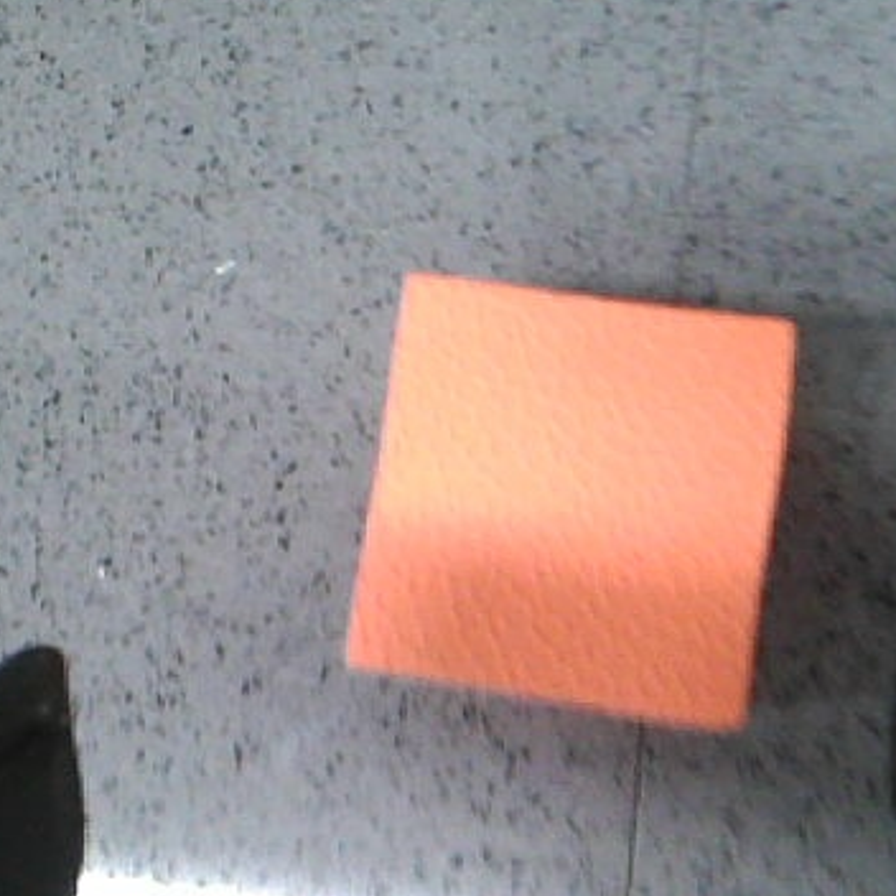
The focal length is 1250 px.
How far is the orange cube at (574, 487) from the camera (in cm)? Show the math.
Actual size ≈ 6.0 cm
Edge pixels: (544, 698), (602, 297)
Size in the image = √((602 − 544)² + (698 − 297)²) = 405 px
Depth = focal length × actual size ÷ size in the image = 1250 × 6.0 ÷ 405 = 18.5 cm
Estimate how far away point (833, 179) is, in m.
0.255
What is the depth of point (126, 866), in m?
0.240
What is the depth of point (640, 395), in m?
0.189
